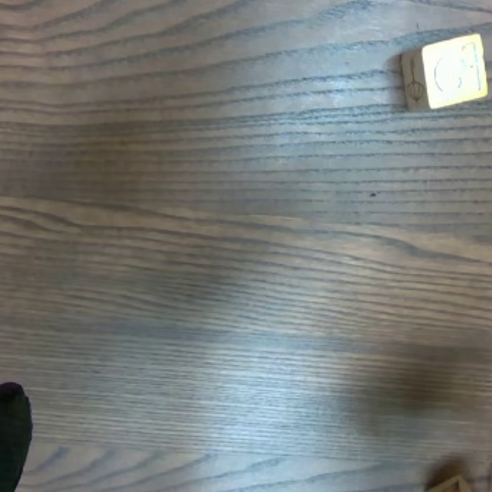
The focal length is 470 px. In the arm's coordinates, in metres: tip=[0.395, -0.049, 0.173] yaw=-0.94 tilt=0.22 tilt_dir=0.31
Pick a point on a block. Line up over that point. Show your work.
Block: at (443, 68)
Going straight down, the gripper lands at: (244, 225)
Gap right in the image ≈ 0.095 m
Gap up in the image ≈ 0.084 m
Image right, in the arm's axes = (cos(yaw), sin(yaw)) = (cos(-0.94), sin(-0.94)) = (0.590, -0.808)
Image up, in the arm's axes = (-sin(yaw), cos(yaw)) = (0.808, 0.590)
Move = gap right × image right + gap up × image up = 0.095 × (0.590, -0.808) + 0.084 × (0.808, 0.590) = (0.124, -0.027) m
Goal = tip + move = (0.395, -0.049) + (0.124, -0.027) = (0.519, -0.076) m
Distance to move = √(0.124² + (-0.027)²) = 0.127 m
Lined up before the move (within 0.02 m)? 0.127 ≥ 0.02, so no
